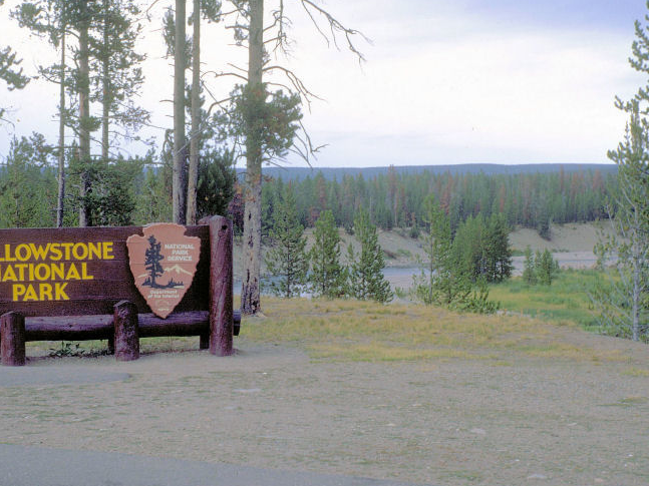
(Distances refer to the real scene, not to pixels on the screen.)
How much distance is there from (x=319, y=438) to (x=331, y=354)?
6290 millimetres

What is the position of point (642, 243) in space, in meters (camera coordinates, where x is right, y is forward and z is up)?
(12.54, 31.67, 0.00)

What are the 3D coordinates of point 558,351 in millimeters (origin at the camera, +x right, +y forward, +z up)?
(4413, 15046, -2057)

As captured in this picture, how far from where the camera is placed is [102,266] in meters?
11.8

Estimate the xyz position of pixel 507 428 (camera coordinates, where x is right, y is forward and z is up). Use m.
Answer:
(1.72, 7.46, -1.76)

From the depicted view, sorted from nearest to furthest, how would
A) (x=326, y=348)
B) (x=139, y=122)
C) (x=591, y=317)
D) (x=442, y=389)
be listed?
(x=442, y=389)
(x=326, y=348)
(x=139, y=122)
(x=591, y=317)

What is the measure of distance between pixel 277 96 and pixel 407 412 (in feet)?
36.1

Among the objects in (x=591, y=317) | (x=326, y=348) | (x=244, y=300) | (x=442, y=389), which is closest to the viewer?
(x=442, y=389)

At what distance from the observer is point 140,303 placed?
476 inches

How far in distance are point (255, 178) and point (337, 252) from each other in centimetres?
2699

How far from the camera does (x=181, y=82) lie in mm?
21478

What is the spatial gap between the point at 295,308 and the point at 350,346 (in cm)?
756

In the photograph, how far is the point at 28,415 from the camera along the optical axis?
7.46 m

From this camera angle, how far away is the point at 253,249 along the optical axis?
18374 millimetres

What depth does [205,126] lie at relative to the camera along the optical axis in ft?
59.4

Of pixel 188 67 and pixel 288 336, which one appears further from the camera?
pixel 188 67

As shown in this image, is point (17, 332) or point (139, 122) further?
point (139, 122)

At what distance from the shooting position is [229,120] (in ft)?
57.9

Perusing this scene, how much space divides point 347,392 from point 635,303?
82.2 feet

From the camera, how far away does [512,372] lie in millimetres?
11356

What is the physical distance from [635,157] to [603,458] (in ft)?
89.0

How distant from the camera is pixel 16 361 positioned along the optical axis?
440 inches

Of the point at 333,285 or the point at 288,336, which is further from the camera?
the point at 333,285
